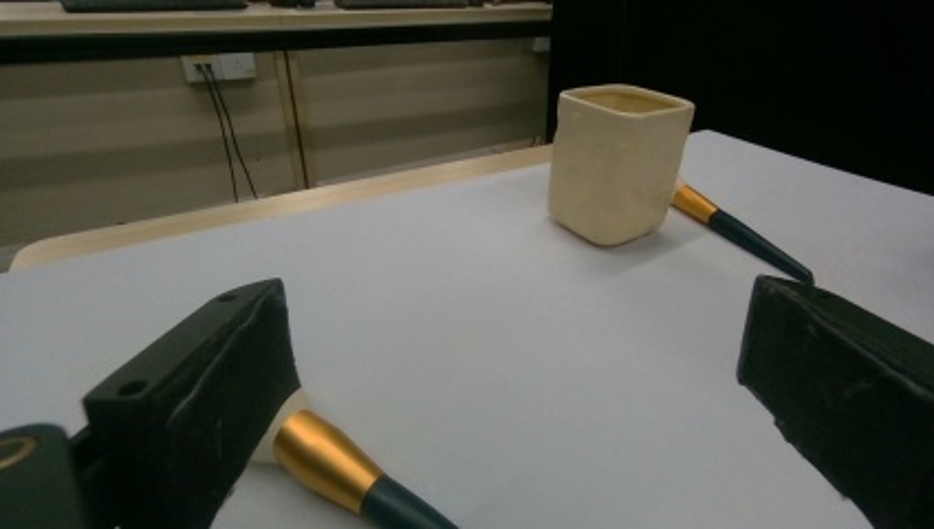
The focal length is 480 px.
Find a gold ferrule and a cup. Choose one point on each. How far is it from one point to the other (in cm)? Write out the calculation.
Gold ferrule: at (320, 455), depth ≈ 19.5 cm
Cup: at (624, 124), depth ≈ 33.0 cm
Offset in the image plane ≈ 24.3 cm
Depth offset = 33.0 - 19.5 = 13.5 cm
Straight-line distance = √(offset in the image plane² + depth offset²) = √(24.3² + 13.5²) = 27.8 cm
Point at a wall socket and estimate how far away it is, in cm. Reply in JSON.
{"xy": [232, 65], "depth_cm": 127.2}
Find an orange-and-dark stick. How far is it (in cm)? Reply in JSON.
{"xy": [688, 201], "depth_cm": 43.9}
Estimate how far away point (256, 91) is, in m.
1.347
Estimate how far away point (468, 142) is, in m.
1.812
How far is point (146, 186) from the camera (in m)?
1.309
